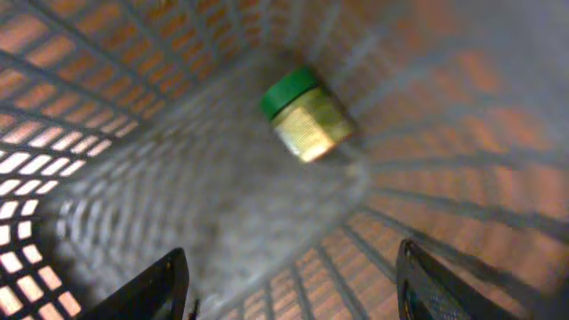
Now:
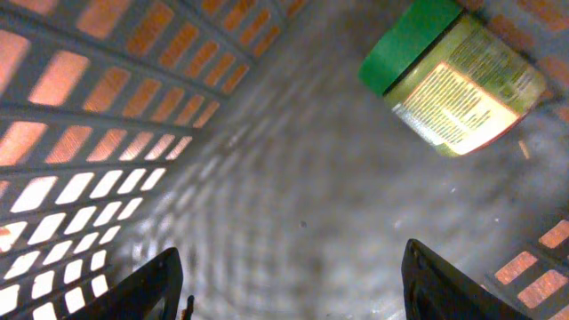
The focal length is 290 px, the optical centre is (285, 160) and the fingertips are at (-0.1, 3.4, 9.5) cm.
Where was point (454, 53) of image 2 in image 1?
[306, 104]
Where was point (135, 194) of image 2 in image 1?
[82, 156]
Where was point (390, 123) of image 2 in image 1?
[272, 137]
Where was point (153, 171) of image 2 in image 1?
[102, 141]
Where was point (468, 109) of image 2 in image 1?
[310, 136]
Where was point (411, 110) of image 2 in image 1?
[284, 131]
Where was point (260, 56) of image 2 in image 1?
[201, 79]
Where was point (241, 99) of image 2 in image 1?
[182, 104]
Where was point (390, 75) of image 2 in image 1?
[275, 108]
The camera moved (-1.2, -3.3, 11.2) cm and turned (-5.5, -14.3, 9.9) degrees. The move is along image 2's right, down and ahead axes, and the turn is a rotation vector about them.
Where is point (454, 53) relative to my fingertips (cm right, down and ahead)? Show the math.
Same point in image 1: (306, 104)
Lens distortion: small
With the camera's turn undone = (306, 104) rotated by (5.5, 14.3, -9.9) degrees = (369, 62)
Shift in x = 369 − 454 = -85 px
Pixels from centre = 369 − 285 = 84 px
Depth = (focal length × move right − pixels from centre × move ahead) / shift = (290 × (-1.2) − 84 × 11.2) / (-85) = (-348 − 940.8) / (-85) = -1288.8 / (-85) = 15.2 cm
Right of the camera ≈ 9.0 cm
Down from the camera ≈ -5.7 cm
From the fingertips = (right, down, depth) − fingertips = (9.0, -5.7, 15.2) − (-0.1, 3.4, 9.5) = (9.1, -9.1, 5.7) cm
Would the fingertips close on that exact spot? no
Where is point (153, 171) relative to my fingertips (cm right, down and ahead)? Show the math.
Same point in image 1: (102, 141)
Lens distortion: small
With the camera's turn undone = (102, 141) rotated by (5.5, 14.3, -9.9) degrees = (187, 139)
Shift in x = 187 − 153 = 34 px
Pixels from centre = 187 − 285 = -98 px
Depth = (focal length × move right − pixels from centre × move ahead) / shift = (290 × (-1.2) − (-98) × 11.2) / 34 = (-348 − (-1097.6)) / 34 = 749.6 / 34 = 22.0 cm
Right of the camera = (x − centre x) × depth / focal length = (153 − 285) × 22.0 / 290 = -10.0 cm
Down from the camera = (y − centre y) × depth / focal length = (171 − 160) × 22.0 / 290 = 0.8 cm
From the fingertips = (right, down, depth) − fingertips = (-10.0, 0.8, 22.0) − (-0.1, 3.4, 9.5) = (-9.9, -2.6, 12.5) cm
Would the fingertips close on that exact spot? no
